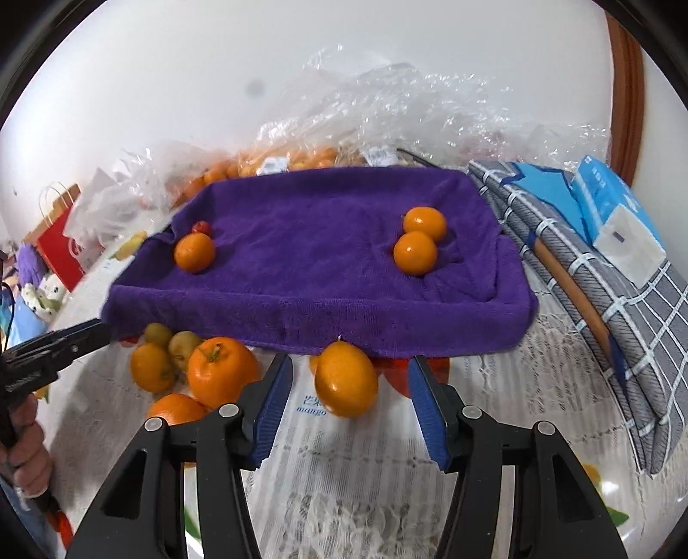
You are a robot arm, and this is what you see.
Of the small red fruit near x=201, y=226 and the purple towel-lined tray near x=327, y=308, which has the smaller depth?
The purple towel-lined tray.
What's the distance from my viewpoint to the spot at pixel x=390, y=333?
14 centimeters.
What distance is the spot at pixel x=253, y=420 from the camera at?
7 centimeters.
